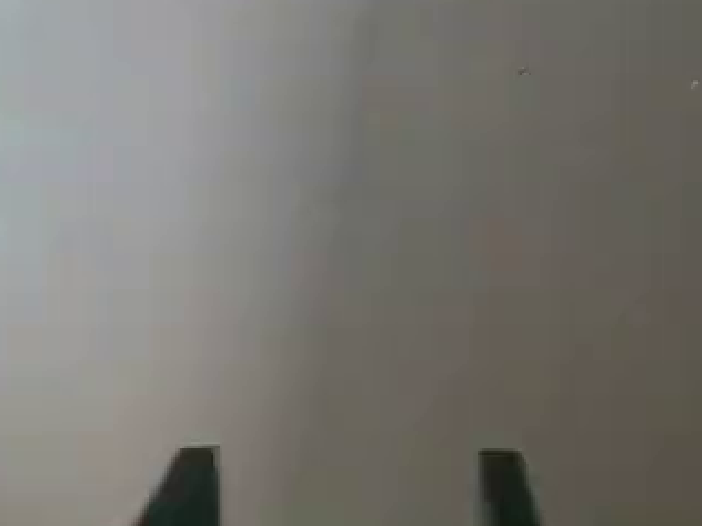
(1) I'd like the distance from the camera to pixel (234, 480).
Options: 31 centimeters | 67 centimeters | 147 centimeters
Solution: 67 centimeters
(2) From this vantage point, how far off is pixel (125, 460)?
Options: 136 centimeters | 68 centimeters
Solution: 68 centimeters
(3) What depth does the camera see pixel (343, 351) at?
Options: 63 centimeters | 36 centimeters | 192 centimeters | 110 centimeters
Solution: 63 centimeters
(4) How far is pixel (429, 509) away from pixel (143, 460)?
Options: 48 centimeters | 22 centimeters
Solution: 22 centimeters
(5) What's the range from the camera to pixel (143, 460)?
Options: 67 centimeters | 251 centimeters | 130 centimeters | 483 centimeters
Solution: 67 centimeters
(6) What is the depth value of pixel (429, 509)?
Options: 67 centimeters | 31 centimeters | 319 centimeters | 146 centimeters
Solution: 67 centimeters
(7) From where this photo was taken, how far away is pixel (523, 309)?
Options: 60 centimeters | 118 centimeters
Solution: 60 centimeters
